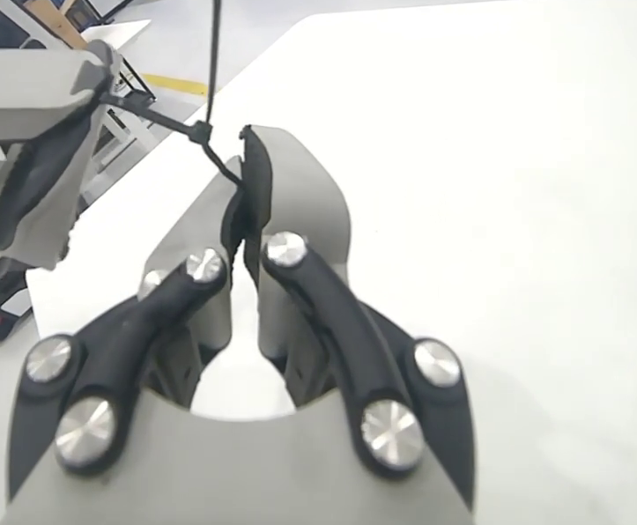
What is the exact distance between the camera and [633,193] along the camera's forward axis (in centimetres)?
26.3

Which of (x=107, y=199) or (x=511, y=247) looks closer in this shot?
(x=511, y=247)

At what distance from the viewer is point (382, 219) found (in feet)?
1.05

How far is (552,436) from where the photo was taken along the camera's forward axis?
8.83 inches

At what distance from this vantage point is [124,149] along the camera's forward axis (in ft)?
6.05

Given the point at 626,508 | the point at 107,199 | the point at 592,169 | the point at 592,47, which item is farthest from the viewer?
the point at 107,199

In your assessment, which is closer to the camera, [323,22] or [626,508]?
[626,508]

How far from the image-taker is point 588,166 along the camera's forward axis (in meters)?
0.28

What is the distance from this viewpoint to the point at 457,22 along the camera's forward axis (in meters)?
0.41

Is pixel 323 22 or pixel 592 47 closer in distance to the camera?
pixel 592 47

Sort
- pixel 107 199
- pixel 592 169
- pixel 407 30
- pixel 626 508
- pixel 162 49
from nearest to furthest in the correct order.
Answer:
pixel 626 508 < pixel 592 169 < pixel 407 30 < pixel 107 199 < pixel 162 49

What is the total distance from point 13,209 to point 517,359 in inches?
9.51

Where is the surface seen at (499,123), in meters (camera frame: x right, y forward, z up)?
(0.143, 0.325, 0.113)

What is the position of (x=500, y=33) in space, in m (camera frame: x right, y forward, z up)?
(0.178, 0.376, 0.222)

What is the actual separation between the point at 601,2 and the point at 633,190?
21.2 cm

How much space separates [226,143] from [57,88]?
41.6 centimetres

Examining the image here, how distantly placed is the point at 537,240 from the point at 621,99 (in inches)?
5.12

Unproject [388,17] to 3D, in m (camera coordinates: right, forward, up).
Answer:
(0.095, 0.469, 0.312)

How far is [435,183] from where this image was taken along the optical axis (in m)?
0.32

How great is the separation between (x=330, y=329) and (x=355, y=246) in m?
0.24

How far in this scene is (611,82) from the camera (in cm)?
30.6

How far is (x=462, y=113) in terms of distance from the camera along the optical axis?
0.34 m

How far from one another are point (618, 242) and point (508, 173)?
0.07 meters
